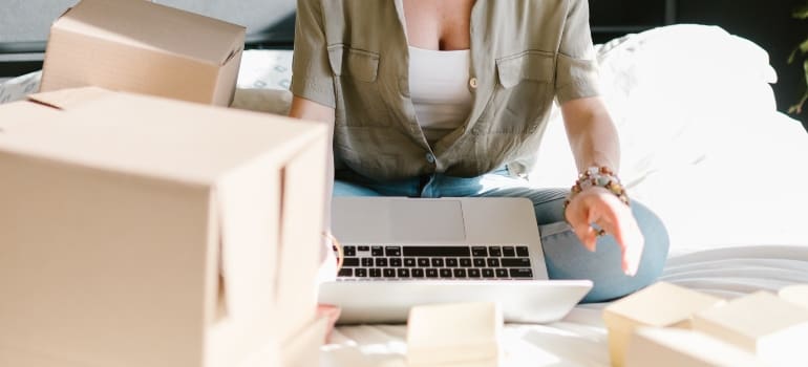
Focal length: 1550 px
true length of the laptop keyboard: 0.27 metres.
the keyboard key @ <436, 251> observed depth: 2.23 metres.
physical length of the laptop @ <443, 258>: 0.35 metres.
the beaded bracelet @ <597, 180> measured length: 0.07 metres.
